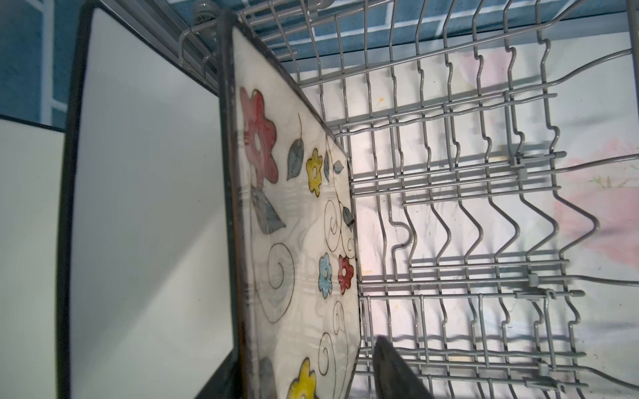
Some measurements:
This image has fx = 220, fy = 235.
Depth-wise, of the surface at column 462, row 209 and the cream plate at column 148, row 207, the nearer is the cream plate at column 148, row 207.
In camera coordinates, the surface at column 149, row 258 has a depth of 12.6 cm.
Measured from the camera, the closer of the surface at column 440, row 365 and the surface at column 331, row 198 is the surface at column 331, row 198.
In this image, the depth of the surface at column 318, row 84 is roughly 29.4 cm.
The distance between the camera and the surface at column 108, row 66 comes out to 10.4 cm.
